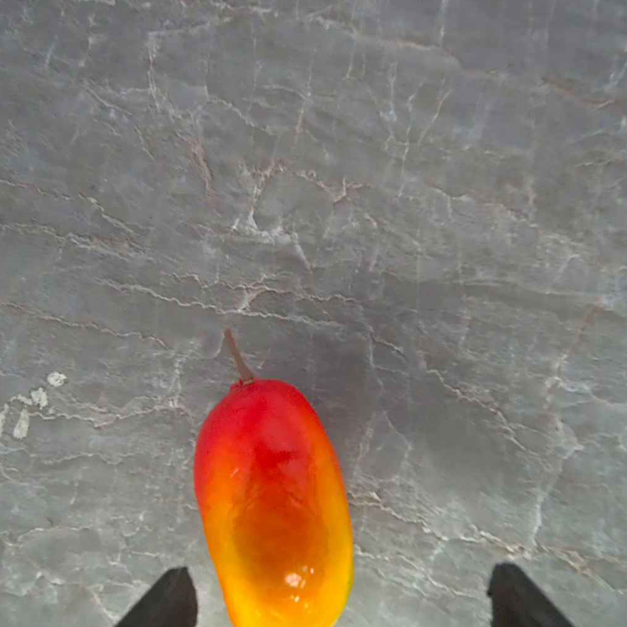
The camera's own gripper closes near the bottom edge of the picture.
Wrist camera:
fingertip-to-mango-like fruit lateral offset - left by 1.6 centimeters
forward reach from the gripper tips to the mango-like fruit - 3.0 centimeters
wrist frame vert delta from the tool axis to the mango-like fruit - up by 0.2 centimeters
